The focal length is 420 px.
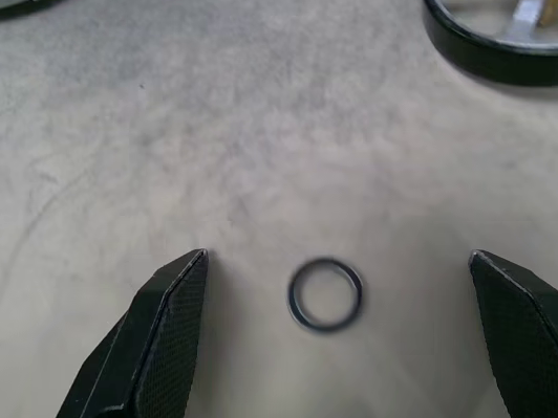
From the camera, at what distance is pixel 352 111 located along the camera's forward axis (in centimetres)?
12.6

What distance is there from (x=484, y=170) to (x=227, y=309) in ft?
0.260

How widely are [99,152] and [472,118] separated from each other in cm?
11.7

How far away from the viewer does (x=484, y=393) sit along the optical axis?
0.293 ft

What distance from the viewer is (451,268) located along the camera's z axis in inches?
4.04

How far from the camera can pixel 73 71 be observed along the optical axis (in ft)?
0.505

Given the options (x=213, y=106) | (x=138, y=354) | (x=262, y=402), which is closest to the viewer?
(x=138, y=354)

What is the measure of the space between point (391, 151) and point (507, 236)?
3.8 cm

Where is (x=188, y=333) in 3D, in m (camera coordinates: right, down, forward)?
(-0.019, 0.026, 0.086)

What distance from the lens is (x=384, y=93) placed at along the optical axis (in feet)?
0.415

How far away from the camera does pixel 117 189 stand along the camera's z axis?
0.128m

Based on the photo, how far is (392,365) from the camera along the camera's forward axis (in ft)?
0.312

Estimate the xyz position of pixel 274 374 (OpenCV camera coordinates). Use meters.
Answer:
(-0.001, 0.039, 0.098)

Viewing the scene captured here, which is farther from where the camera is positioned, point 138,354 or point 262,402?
point 262,402

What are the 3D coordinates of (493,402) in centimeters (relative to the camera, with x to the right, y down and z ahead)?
(4.7, 4.2, 8.8)

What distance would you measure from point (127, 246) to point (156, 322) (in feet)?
0.165

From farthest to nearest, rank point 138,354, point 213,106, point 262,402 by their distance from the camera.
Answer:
1. point 213,106
2. point 262,402
3. point 138,354

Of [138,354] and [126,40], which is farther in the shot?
[126,40]

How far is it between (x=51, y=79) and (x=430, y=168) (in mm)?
138

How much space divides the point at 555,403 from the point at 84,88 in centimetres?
16.1

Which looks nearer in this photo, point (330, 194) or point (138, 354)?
point (138, 354)

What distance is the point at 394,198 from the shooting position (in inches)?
4.44

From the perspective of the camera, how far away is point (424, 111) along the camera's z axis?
122 millimetres
